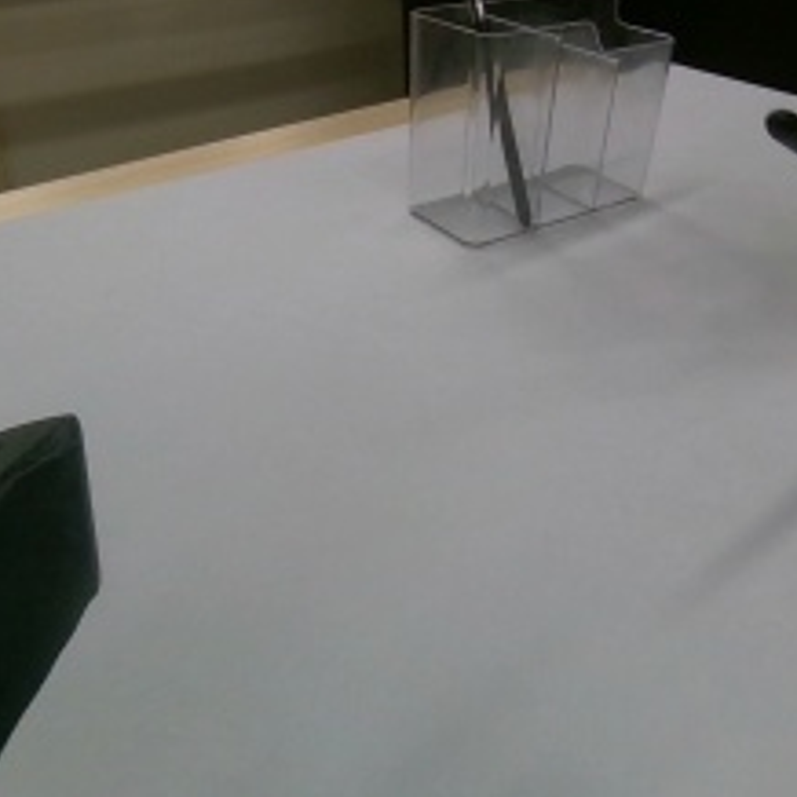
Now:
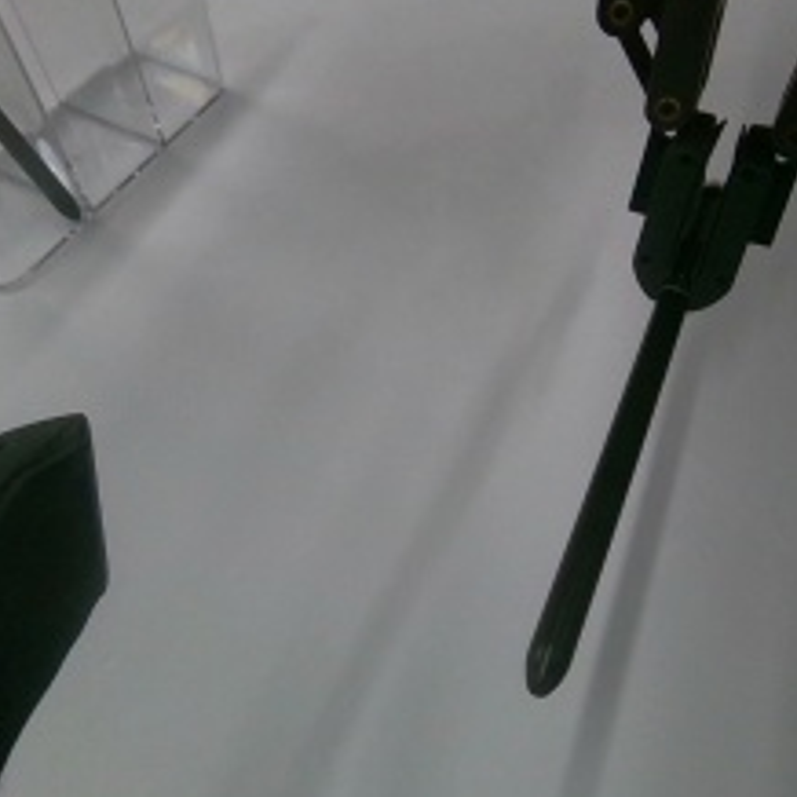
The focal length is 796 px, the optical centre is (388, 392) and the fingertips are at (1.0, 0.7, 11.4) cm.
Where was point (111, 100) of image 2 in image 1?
[572, 181]
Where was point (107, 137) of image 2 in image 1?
[554, 198]
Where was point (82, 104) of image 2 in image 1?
[548, 180]
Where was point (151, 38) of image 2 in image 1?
[615, 156]
